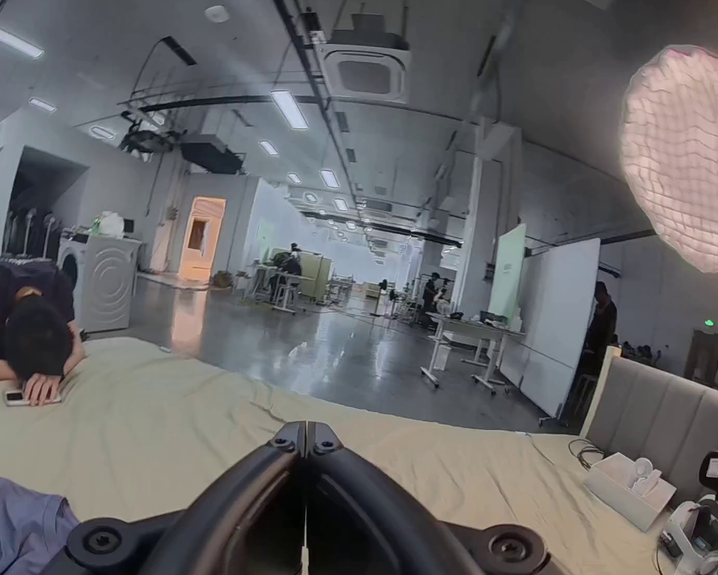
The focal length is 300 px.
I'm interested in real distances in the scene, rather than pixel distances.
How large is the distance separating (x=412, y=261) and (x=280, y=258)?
3.242m

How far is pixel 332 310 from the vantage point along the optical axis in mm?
6831

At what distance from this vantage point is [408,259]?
7.480 metres

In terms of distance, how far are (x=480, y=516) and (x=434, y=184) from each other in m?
8.345

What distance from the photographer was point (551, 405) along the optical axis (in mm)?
2500

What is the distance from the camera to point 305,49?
3021 mm

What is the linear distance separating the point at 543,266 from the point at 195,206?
25.776 ft

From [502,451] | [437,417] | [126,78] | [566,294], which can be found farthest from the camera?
[126,78]

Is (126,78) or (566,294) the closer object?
(566,294)

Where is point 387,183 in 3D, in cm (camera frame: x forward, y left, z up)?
(808.4, -86.8, 293.9)

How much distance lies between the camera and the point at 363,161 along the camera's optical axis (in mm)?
7438

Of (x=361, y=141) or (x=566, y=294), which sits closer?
(x=566, y=294)

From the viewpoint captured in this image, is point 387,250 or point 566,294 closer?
point 566,294

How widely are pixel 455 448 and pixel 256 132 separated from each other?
8005mm

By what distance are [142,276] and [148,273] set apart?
0.624 m

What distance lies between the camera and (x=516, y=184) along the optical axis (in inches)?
228.34

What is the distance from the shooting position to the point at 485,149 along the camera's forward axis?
4454 mm

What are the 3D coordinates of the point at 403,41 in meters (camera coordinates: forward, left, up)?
(2.475, -0.582, 2.632)

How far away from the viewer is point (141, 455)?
39.4cm

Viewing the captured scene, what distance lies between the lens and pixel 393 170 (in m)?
7.726

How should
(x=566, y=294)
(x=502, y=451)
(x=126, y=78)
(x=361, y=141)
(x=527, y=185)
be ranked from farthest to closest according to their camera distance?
1. (x=361, y=141)
2. (x=527, y=185)
3. (x=126, y=78)
4. (x=566, y=294)
5. (x=502, y=451)

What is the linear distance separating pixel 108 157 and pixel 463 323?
25.856 ft

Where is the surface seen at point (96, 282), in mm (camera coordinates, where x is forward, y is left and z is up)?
(1748, 2095, 56)
